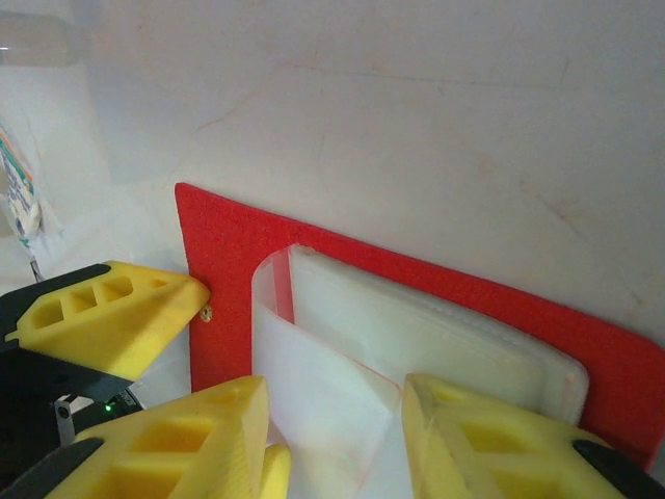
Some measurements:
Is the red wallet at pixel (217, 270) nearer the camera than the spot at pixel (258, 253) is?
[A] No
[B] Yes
[A]
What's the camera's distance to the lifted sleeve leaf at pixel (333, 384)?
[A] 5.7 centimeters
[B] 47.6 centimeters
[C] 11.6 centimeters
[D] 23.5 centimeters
[C]
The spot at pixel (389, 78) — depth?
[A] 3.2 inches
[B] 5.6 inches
[A]
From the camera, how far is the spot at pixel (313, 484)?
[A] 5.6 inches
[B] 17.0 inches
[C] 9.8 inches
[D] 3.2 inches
[A]
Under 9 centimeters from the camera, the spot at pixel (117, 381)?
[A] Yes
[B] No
[B]
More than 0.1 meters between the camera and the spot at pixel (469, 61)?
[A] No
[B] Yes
[A]
